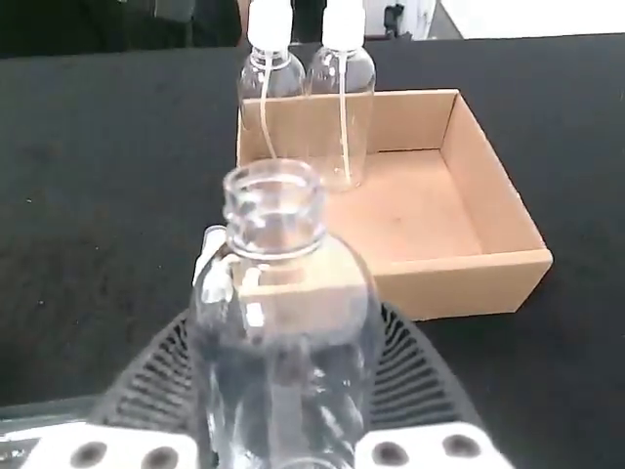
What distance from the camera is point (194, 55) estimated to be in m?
0.398

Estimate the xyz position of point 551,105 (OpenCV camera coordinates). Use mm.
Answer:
(200, -101, 363)

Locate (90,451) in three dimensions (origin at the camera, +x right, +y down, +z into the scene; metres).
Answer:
(-0.036, 0.038, 0.075)

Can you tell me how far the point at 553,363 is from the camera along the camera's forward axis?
0.234m

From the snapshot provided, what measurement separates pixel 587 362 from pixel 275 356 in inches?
8.40

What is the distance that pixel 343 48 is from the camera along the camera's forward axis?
257mm

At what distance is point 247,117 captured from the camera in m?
0.286

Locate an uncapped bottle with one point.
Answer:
[278,283]

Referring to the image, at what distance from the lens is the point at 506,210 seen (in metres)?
0.256

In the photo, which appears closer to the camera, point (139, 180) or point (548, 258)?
point (548, 258)

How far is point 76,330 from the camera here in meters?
0.251

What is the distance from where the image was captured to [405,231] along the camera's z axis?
0.953ft

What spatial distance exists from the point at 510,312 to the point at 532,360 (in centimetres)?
2.8

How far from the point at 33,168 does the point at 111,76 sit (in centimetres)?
11.0

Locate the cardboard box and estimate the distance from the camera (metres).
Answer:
[494, 269], 0.221 metres

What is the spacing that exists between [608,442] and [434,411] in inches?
7.39

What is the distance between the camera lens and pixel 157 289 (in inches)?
10.38

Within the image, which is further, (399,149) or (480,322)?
(399,149)
